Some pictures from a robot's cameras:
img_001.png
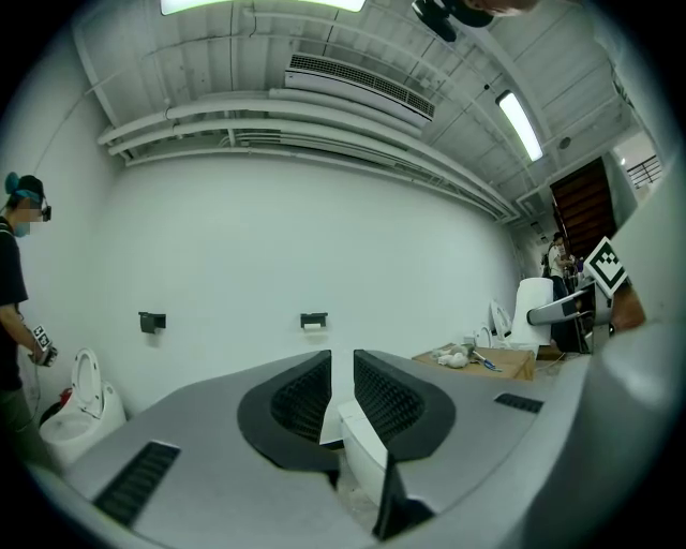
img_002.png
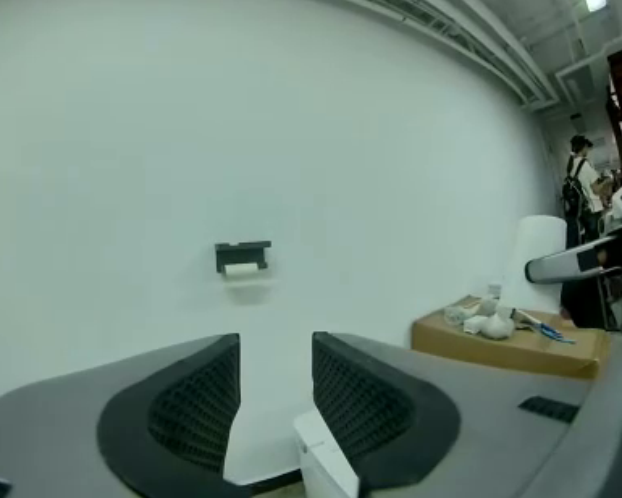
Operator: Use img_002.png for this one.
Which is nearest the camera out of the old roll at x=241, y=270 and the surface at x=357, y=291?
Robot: The old roll at x=241, y=270 is nearer.
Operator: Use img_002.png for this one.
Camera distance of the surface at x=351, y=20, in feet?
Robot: The surface at x=351, y=20 sits about 3.7 feet away.
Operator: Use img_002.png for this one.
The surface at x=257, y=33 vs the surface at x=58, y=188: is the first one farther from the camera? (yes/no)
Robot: Yes
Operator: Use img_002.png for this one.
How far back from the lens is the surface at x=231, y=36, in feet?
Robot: Looks like 2.7 feet.
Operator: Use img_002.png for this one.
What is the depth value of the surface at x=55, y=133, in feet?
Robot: Depth: 1.7 feet.
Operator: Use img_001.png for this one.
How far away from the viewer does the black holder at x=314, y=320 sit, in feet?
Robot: Its depth is about 3.7 feet.
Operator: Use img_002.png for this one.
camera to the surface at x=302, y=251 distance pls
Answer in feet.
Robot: 3.2 feet from the camera.
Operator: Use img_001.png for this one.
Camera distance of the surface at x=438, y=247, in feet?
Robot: Approximately 5.8 feet.
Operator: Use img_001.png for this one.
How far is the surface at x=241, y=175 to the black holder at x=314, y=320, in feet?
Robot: I'd say 4.6 feet.
